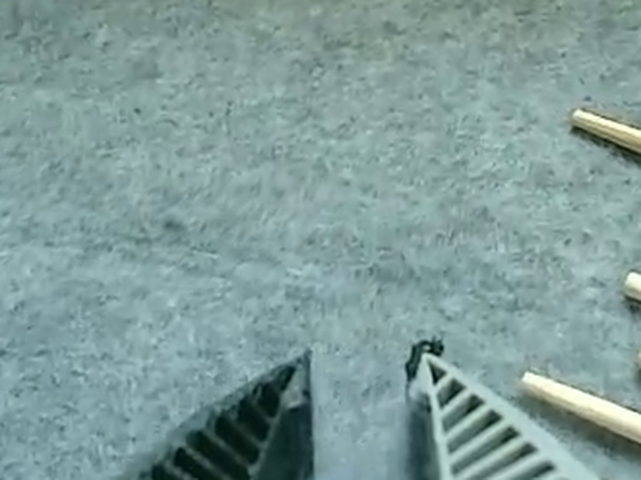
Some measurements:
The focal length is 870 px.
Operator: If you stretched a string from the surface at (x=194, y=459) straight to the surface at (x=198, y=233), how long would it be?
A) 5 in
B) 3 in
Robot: A
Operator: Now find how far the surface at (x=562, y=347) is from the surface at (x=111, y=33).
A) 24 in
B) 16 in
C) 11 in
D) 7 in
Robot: D
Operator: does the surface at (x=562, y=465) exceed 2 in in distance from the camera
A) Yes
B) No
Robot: A
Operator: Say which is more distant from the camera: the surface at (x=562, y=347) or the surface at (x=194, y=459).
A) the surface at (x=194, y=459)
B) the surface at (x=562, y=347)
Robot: B
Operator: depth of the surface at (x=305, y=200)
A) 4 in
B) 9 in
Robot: B
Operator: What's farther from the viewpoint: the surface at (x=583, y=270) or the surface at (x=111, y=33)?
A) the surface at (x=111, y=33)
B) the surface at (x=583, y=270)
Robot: A
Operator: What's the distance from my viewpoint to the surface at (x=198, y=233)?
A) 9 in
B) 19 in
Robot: A
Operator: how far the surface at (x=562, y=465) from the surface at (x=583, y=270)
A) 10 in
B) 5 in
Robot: B
